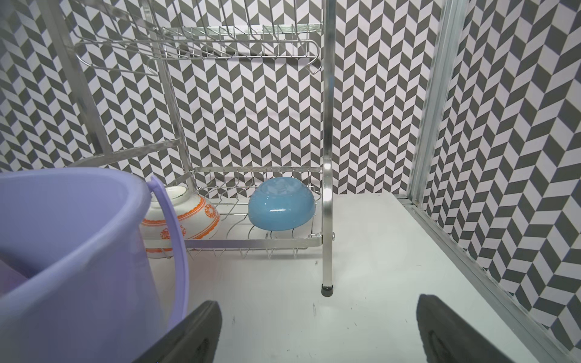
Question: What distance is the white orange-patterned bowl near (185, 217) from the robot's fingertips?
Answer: 23.4 cm.

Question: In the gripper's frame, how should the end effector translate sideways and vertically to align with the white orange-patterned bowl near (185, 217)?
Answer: Left by 16.1 cm / down by 6.0 cm.

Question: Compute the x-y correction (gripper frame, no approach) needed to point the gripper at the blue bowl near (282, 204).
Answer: Left by 3.8 cm / down by 6.4 cm.

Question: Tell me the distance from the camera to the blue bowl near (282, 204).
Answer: 30.1 cm.

